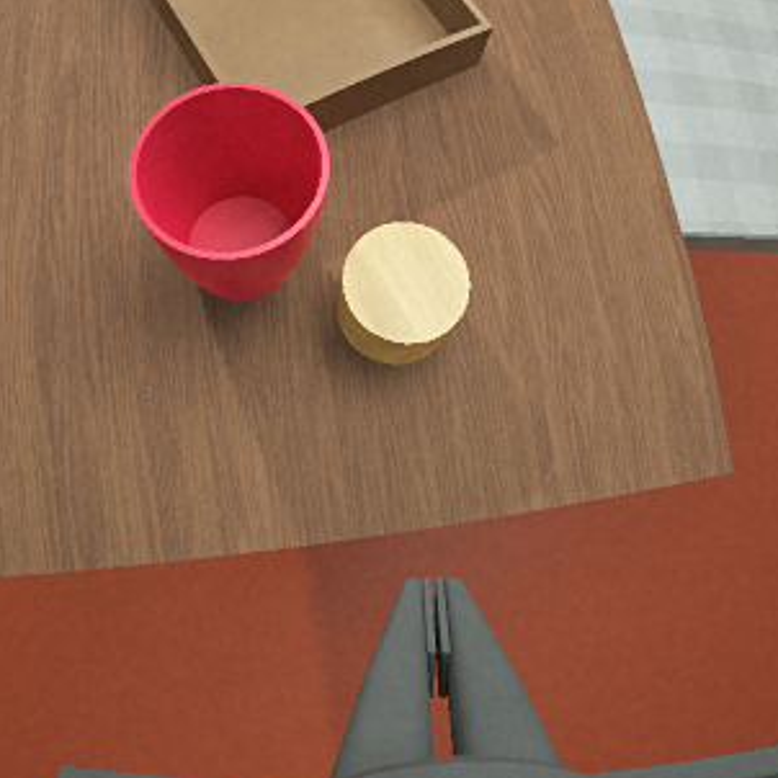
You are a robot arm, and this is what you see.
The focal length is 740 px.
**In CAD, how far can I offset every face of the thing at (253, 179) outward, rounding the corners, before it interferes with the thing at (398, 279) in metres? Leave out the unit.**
0.018

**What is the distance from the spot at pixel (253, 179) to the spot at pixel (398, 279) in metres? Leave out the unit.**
0.092

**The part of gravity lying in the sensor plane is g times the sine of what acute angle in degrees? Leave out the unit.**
13

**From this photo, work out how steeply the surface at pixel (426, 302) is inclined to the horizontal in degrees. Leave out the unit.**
0

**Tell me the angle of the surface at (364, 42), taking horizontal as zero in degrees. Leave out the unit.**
0

